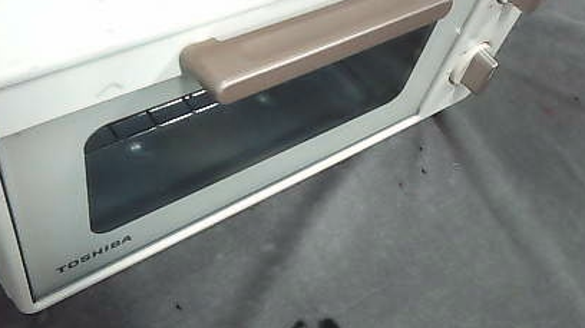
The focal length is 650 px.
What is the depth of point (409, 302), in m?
0.43
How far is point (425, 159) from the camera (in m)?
0.51
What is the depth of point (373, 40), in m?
0.30
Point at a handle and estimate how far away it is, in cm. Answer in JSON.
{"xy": [237, 68], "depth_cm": 26.2}
